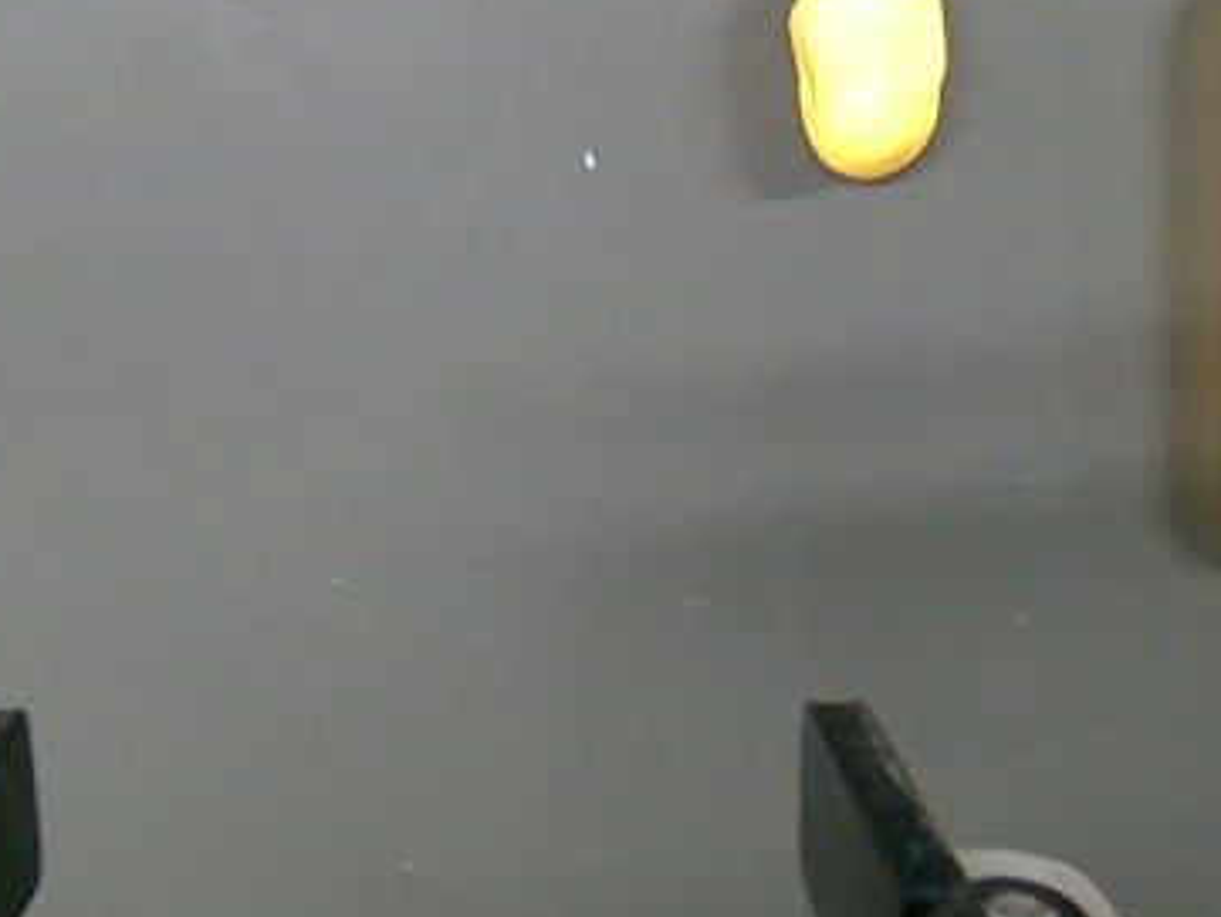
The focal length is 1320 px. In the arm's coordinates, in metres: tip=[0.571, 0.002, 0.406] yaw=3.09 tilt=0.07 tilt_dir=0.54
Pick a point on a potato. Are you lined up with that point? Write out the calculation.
Potato: at (870, 62)
Going straight down, the gripper lands at: (535, 319)
Offset right in the image ≈ 0.132 m
Offset up in the image ≈ 0.105 m
Image right, in the arm's axes = (cos(yaw), sin(yaw)) = (cos(3.09), sin(3.09)) = (-0.999, 0.052)
Image up, in the arm's axes = (-sin(yaw), cos(yaw)) = (-0.052, -0.999)
Move = offset right × image right + offset up × image up = 0.132 × (-0.999, 0.052) + 0.105 × (-0.052, -0.999) = (-0.137, -0.098) m
Goal = tip + move = (0.571, 0.002) + (-0.137, -0.098) = (0.434, -0.096) m
Length of the move = √((-0.137)² + (-0.098)²) = 0.168 m
Lined up (within 0.02 m)? 0.168 ≥ 0.02, so no
